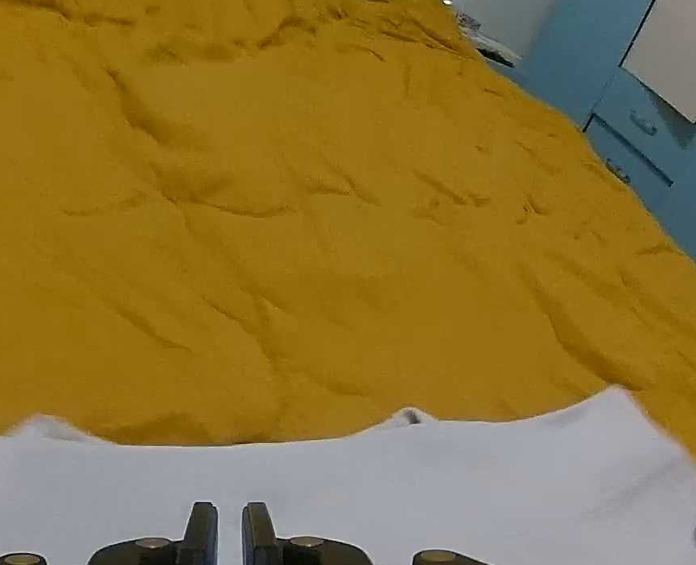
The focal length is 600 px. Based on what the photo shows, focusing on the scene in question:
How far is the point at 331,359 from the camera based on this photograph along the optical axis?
268mm

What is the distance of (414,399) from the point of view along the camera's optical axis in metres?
0.266

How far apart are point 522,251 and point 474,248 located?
0.048 metres

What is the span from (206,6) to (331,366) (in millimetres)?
589

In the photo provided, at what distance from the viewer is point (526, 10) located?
1.886 m

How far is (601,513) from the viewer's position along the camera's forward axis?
0.243 metres

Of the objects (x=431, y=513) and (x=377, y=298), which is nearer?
(x=431, y=513)

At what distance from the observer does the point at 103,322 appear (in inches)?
9.23

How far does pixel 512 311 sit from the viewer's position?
357 millimetres

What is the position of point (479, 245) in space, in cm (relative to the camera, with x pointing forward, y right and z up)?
(40.7, 9.1, 2.7)

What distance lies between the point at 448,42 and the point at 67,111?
3.239ft

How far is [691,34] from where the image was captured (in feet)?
4.604

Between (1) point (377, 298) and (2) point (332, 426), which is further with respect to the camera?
(1) point (377, 298)

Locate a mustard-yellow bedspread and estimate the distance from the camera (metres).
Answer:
(154, 199), 0.319 metres

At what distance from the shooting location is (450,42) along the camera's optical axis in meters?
1.188

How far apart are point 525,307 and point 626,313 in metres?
0.111

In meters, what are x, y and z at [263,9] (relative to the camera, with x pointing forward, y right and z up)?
(0.722, -0.094, 0.359)

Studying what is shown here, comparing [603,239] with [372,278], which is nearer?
[372,278]
